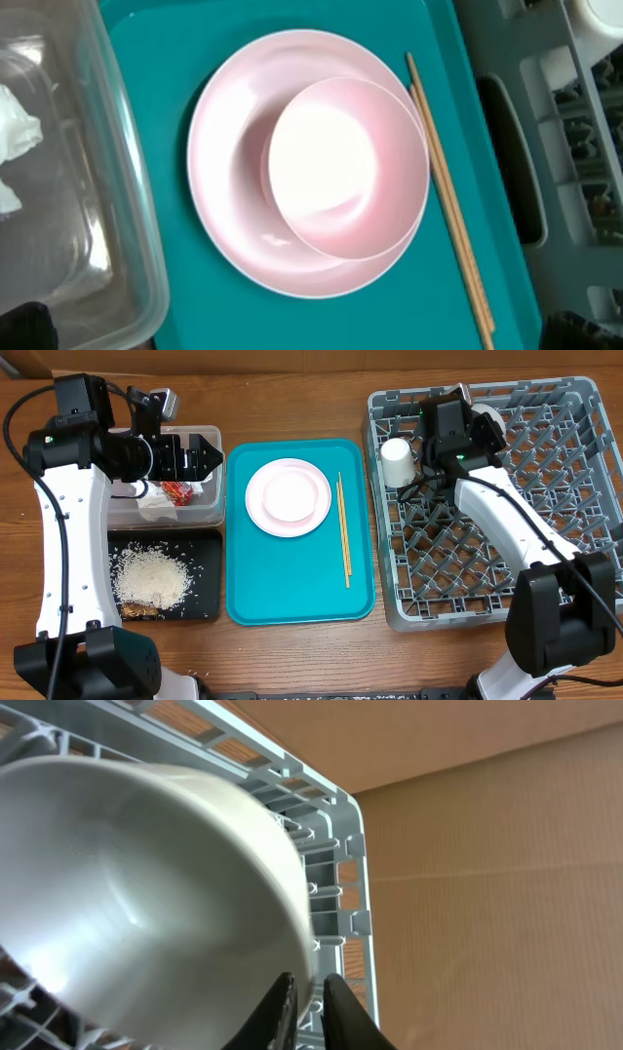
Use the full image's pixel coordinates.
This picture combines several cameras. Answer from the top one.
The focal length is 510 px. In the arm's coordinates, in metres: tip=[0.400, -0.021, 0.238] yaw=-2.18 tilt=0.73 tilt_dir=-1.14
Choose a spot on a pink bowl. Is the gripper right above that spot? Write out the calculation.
Pink bowl: pixel (344, 166)
Spot straight below the gripper: (162, 271)
Gap right in the picture ≈ 0.144 m
Gap up in the picture ≈ 0.066 m
Picture right, in the arm's axes = (cos(yaw), sin(yaw)) = (cos(-2.18), sin(-2.18)) = (-0.572, -0.820)
Picture up, in the arm's axes = (-sin(yaw), cos(yaw)) = (0.820, -0.572)
Move = gap right * picture right + gap up * picture up = 0.144 * (-0.572, -0.820) + 0.066 * (0.820, -0.572) = (-0.028, -0.156) m
New position = tip + move = (0.400, -0.021) + (-0.028, -0.156) = (0.372, -0.177) m
Length of the move = sqrt((-0.028)^2 + (-0.156)^2) = 0.158 m
Lined up (within 0.02 m)? 0.158 >= 0.02, so no
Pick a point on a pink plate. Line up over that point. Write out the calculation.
Pink plate: pixel (228, 181)
Spot straight below the gripper: (162, 271)
Gap right in the picture ≈ 0.056 m
Gap up in the picture ≈ 0.050 m
Picture right, in the arm's axes = (cos(yaw), sin(yaw)) = (cos(-2.18), sin(-2.18)) = (-0.572, -0.820)
Picture up, in the arm's axes = (-sin(yaw), cos(yaw)) = (0.820, -0.572)
Move = gap right * picture right + gap up * picture up = 0.056 * (-0.572, -0.820) + 0.050 * (0.820, -0.572) = (0.009, -0.075) m
New position = tip + move = (0.400, -0.021) + (0.009, -0.075) = (0.409, -0.096) m
Length of the move = sqrt(0.009^2 + (-0.075)^2) = 0.076 m
Lined up to begin with (within 0.02 m)? 0.076 >= 0.02, so no
